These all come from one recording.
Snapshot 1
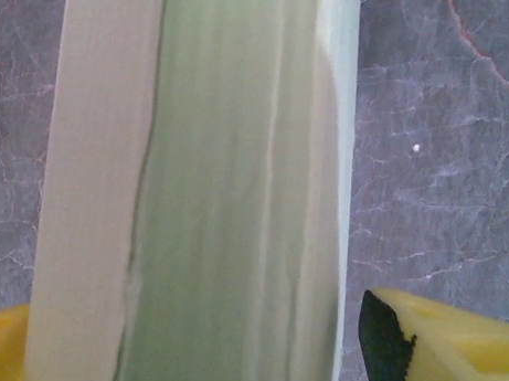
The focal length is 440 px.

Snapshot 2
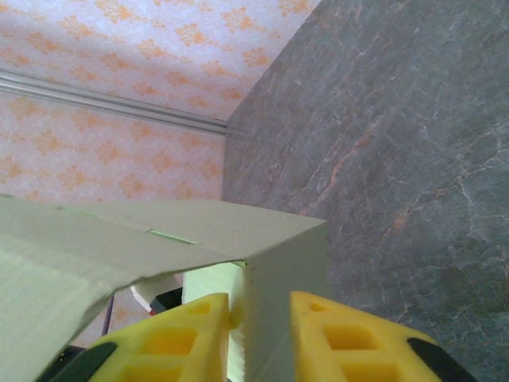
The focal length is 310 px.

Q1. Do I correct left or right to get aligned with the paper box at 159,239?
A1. left

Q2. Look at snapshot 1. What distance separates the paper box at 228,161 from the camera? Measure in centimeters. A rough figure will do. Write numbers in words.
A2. six centimetres

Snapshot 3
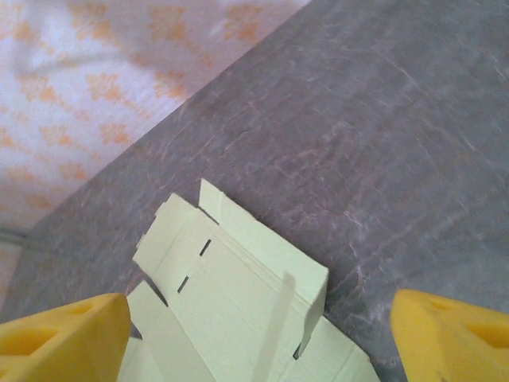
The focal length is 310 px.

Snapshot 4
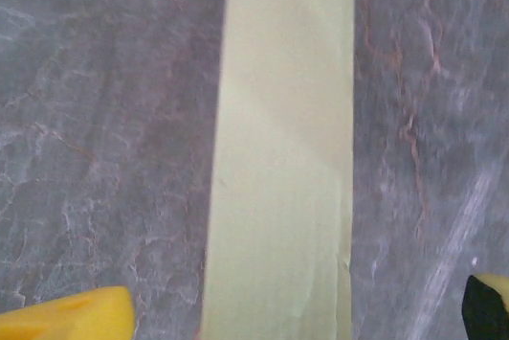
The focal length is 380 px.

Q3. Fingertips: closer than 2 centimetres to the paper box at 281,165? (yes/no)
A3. no

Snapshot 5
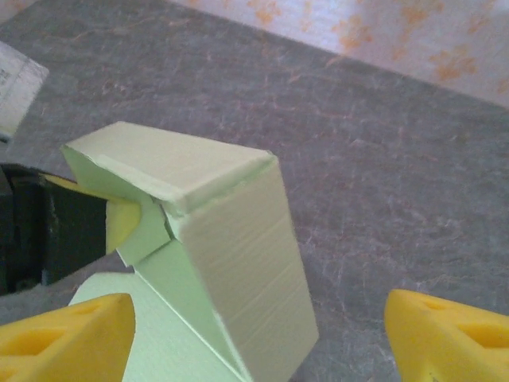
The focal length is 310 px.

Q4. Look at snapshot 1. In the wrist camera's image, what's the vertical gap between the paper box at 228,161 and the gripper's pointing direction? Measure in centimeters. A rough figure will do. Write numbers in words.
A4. four centimetres up

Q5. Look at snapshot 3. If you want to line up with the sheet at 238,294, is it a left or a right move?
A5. left

